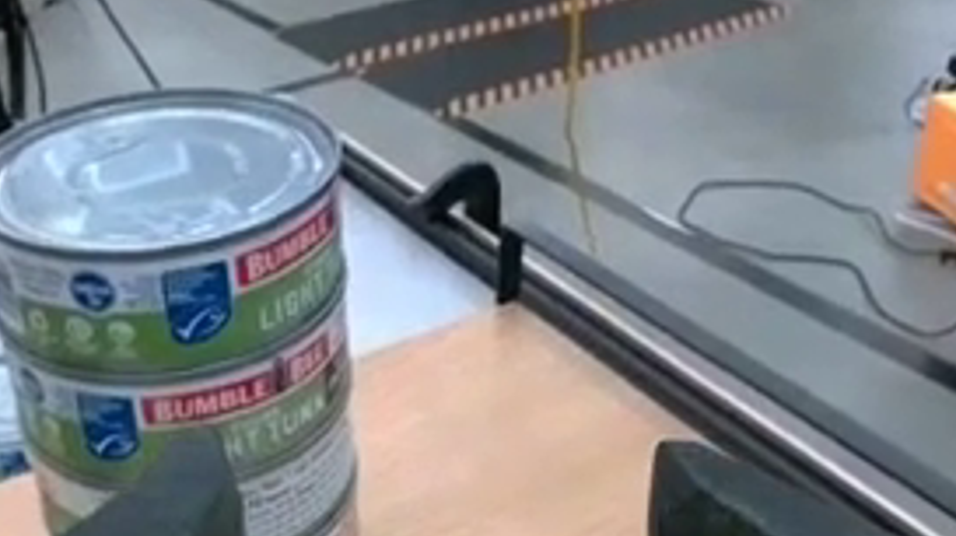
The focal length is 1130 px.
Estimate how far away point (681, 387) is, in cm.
37.1
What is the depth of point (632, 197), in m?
2.785
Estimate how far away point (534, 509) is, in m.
0.335
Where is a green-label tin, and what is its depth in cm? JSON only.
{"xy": [103, 425], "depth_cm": 24.9}
